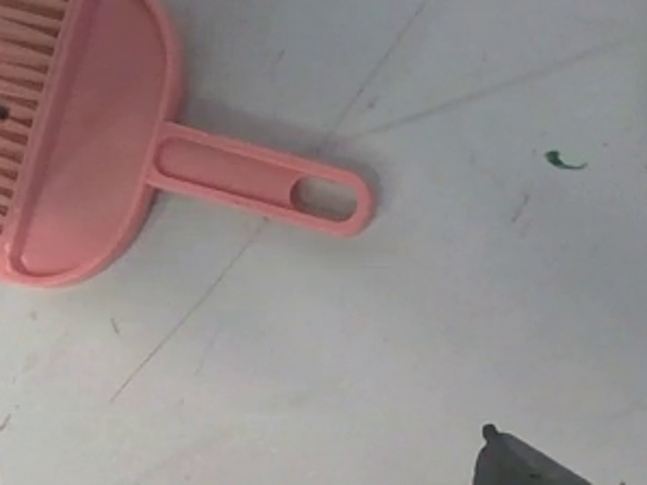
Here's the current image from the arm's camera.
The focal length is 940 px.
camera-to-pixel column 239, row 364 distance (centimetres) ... 31.4
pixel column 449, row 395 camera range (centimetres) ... 29.0
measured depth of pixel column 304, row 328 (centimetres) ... 30.9
